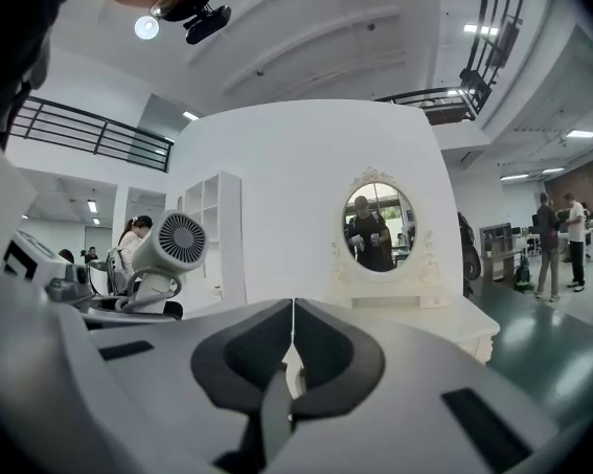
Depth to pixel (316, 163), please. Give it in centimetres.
Roughly 108.8 cm.

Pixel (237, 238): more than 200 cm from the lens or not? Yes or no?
No.

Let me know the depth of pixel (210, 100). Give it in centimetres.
Roughly 336.1 cm from the viewpoint.

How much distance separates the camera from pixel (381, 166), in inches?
It's roughly 34.5 in from the lens.

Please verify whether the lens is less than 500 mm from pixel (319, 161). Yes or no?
No.

